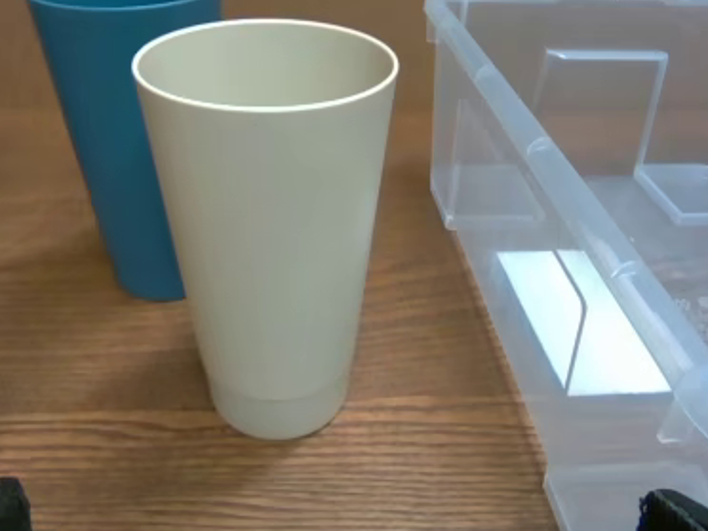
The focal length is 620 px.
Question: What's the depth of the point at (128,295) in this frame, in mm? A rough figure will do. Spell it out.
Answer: three hundred sixty-five millimetres

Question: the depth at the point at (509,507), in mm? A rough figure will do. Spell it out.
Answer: two hundred sixty-three millimetres

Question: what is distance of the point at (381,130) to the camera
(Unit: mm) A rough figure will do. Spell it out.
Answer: two hundred twelve millimetres

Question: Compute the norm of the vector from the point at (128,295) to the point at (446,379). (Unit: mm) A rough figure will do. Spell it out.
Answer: one hundred ninety-two millimetres

